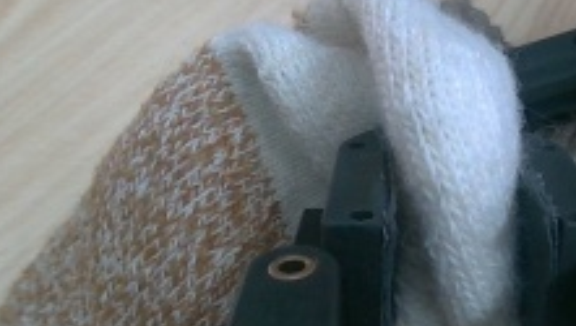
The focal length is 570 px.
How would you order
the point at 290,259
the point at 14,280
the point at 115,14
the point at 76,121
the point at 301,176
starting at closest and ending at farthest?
the point at 290,259 < the point at 301,176 < the point at 14,280 < the point at 76,121 < the point at 115,14

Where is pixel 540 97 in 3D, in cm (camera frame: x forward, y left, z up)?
(15.7, -7.5, 1.9)

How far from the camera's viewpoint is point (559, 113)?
15.9cm

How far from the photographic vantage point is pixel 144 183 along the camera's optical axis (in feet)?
0.41

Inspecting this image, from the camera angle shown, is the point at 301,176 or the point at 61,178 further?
the point at 61,178

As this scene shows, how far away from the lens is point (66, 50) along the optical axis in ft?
0.72

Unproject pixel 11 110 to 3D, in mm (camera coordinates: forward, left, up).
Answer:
(209, 91, 17)

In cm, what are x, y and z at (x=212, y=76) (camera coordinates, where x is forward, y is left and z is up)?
(12.3, 1.5, 1.8)

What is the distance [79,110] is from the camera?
0.687 feet

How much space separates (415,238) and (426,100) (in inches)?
0.88

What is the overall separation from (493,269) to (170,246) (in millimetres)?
66

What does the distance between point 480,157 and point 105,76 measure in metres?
0.16

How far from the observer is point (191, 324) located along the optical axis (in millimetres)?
116

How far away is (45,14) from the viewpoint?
228 millimetres

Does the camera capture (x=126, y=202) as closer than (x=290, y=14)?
Yes

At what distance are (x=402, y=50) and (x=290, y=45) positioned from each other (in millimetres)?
27

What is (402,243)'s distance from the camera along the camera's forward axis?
91mm

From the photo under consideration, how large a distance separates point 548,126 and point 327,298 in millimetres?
126

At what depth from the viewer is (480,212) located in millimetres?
84

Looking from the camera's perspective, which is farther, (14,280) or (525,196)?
(14,280)

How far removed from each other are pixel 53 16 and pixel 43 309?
120mm

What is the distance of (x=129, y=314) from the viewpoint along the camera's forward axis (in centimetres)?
12.7

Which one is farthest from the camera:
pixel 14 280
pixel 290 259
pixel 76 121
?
pixel 76 121
